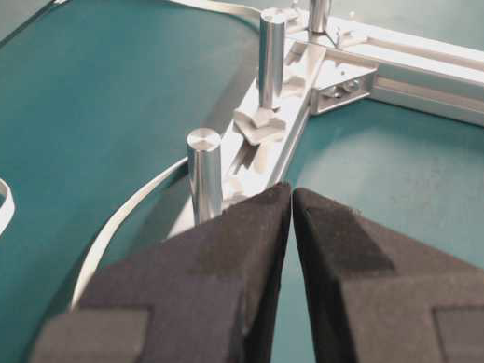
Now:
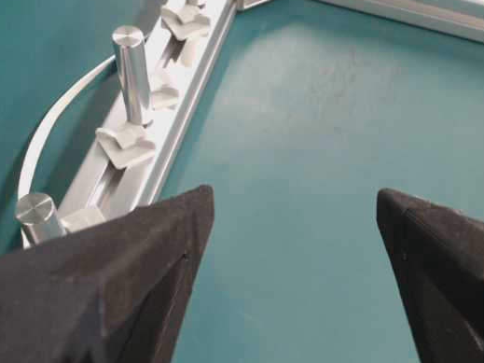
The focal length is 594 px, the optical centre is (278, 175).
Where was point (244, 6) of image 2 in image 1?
[318, 110]
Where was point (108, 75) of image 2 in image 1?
[174, 180]
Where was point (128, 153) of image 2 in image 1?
hidden
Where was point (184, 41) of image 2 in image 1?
[257, 146]
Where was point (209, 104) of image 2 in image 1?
hidden
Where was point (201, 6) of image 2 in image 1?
[276, 110]
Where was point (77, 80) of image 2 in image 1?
[141, 186]
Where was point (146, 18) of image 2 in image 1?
[215, 123]
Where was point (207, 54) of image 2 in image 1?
[281, 160]
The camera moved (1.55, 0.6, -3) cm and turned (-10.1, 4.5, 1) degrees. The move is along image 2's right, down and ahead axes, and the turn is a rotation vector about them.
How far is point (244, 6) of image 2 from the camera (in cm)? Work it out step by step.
In image 1: (318, 110)
Lens distortion: small
With the camera's turn undone = (318, 110) rotated by (10.1, -4.5, -1) degrees = (270, 1)
Parallax in x = 270 − 244 = 26 px
Pixels from centre = 270 − 278 = -8 px
Depth = (focal length × move right − pixels from centre × move ahead) ÷ parallax = (594 × 1.55 − (-8) × (-3)) ÷ 26 = (920.7 − 24) ÷ 26 = 896.7 ÷ 26 = 34.5 cm
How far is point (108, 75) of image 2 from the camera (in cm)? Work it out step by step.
In image 1: (174, 180)
Lens distortion: small
With the camera's turn undone = (174, 180) rotated by (10.1, -4.5, -1) degrees = (122, 76)
Parallax in x = 122 − 108 = 14 px
Pixels from centre = 122 − 278 = -156 px
Depth = (focal length × move right − pixels from centre × move ahead) ÷ parallax = (594 × 1.55 − (-156) × (-3)) ÷ 14 = (920.7 − 468) ÷ 14 = 452.7 ÷ 14 = 32.3 cm
